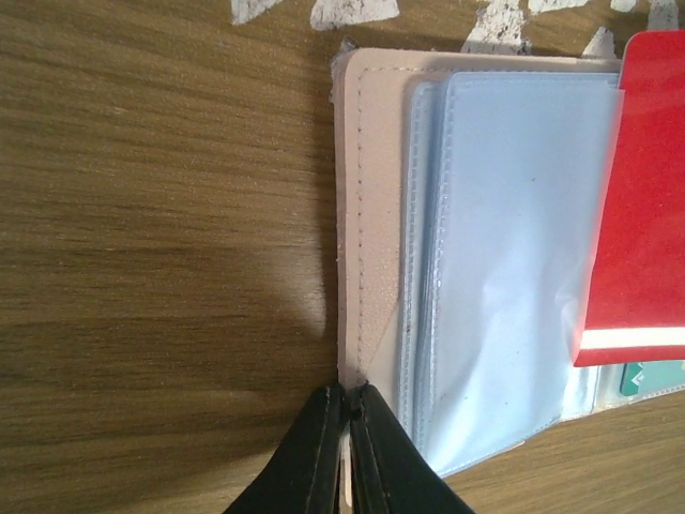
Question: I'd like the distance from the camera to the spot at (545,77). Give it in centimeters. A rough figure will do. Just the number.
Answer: 9

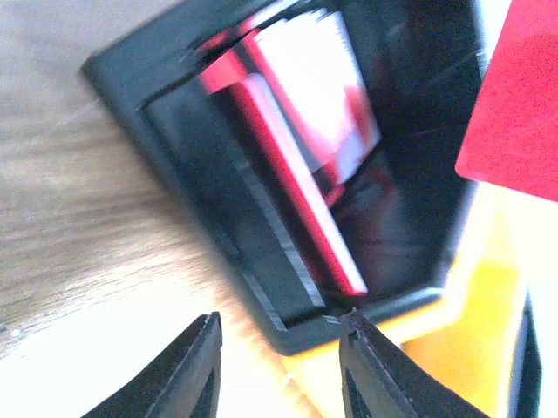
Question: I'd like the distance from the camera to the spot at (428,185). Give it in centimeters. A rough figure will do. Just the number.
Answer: 17

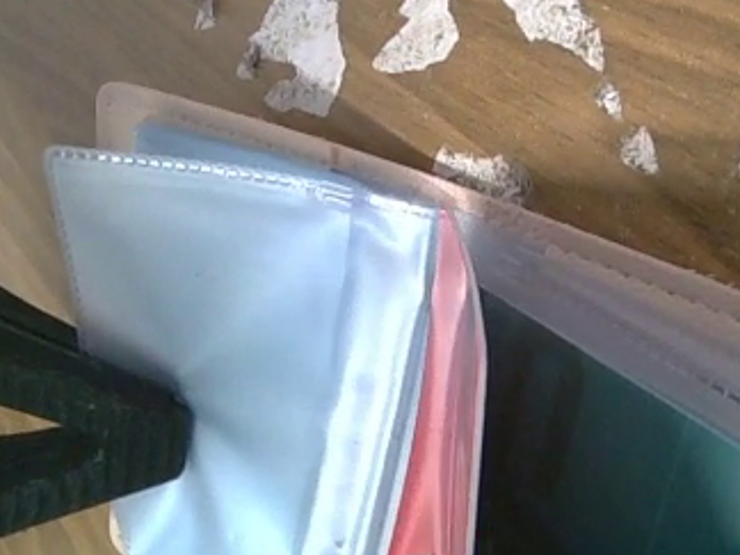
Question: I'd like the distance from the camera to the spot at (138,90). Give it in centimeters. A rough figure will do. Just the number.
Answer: 20

